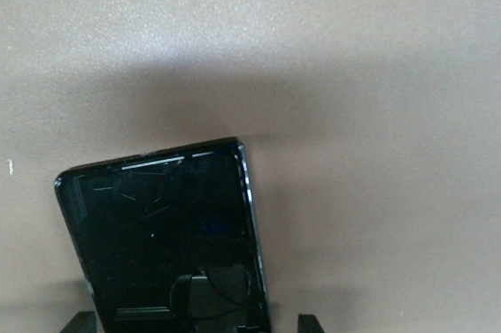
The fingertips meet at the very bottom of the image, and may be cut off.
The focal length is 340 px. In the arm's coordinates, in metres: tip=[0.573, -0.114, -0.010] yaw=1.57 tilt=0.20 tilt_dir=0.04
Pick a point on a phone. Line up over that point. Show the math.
Phone: pixel (162, 227)
Where the gripper would land: (200, 321)
Gap right in the picture ≈ -0.012 m
Gap up in the picture ≈ 0.057 m
Picture right, in the arm's axes = (cos(yaw), sin(yaw)) = (cos(1.57), sin(1.57)) = (0.001, 1.000)
Picture up, in the arm's axes = (-sin(yaw), cos(yaw)) = (-1.000, 0.001)
Move = gap right × picture right + gap up × picture up = -0.012 × (0.001, 1.000) + 0.057 × (-1.000, 0.001) = (-0.057, -0.012) m
New position = tip + move = (0.573, -0.114) + (-0.057, -0.012) = (0.516, -0.126) m
Distance to move = √((-0.057)² + (-0.012)²) = 0.058 m
Lined up before the move (within 0.02 m)? 0.058 ≥ 0.02, so no
